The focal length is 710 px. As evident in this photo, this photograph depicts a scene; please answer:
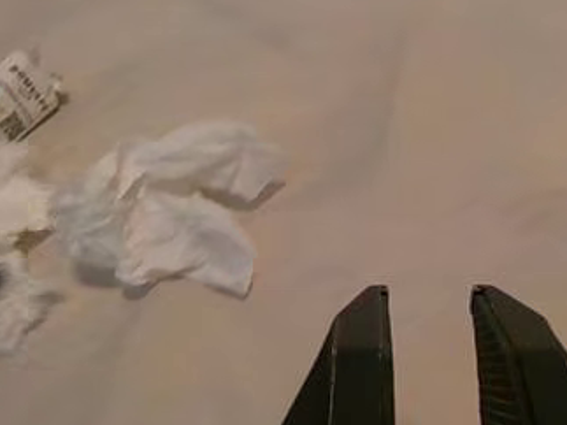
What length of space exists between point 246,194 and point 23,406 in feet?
0.301

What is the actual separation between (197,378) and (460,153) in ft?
0.389

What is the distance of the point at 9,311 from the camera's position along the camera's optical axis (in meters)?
0.222

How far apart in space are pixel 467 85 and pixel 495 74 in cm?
1.3

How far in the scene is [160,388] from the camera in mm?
197

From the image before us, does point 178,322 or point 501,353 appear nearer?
point 501,353

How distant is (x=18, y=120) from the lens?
11.27 inches

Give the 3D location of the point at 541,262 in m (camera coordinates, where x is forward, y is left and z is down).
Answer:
(0.209, -0.078, 0.015)

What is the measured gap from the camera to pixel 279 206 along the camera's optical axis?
9.40 inches

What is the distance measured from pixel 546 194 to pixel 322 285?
0.267 feet

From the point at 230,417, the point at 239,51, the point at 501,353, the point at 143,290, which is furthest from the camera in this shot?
the point at 239,51

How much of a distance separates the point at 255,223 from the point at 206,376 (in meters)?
0.056

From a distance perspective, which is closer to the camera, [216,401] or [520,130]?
[216,401]

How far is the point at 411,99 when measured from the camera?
0.271 meters

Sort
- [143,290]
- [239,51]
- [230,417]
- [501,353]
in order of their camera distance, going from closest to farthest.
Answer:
1. [501,353]
2. [230,417]
3. [143,290]
4. [239,51]

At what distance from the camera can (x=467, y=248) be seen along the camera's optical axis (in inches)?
8.53

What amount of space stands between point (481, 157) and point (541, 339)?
0.550 ft

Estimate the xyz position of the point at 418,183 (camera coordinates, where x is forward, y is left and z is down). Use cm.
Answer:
(23.9, -4.6, -1.0)

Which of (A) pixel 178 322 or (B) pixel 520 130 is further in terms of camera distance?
(B) pixel 520 130

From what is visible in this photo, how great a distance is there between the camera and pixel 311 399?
82 millimetres

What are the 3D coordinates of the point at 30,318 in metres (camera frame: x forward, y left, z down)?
(0.219, 0.074, 0.031)

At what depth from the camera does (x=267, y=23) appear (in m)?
0.319

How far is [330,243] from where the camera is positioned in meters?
0.225
